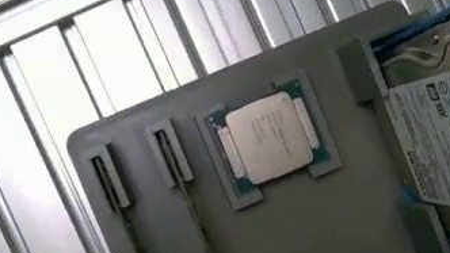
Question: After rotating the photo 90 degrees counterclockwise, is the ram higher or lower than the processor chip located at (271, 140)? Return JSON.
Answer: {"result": "lower"}

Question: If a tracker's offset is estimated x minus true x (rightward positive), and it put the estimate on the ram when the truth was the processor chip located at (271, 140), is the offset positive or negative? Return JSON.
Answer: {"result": "negative"}

